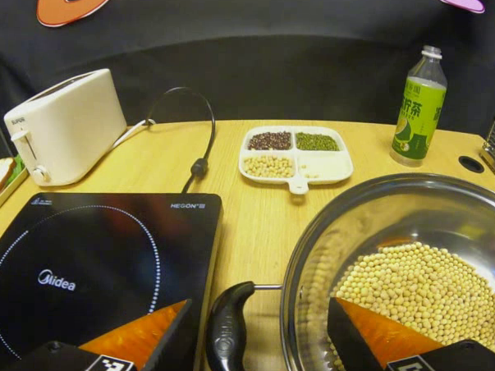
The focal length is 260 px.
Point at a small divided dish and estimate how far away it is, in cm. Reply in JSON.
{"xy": [323, 167], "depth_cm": 33.3}
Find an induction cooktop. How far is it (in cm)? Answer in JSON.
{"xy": [101, 255], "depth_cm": 17.9}
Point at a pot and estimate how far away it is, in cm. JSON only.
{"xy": [429, 208], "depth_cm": 21.6}
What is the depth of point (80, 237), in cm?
19.1
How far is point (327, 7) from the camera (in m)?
0.387
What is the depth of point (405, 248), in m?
0.219
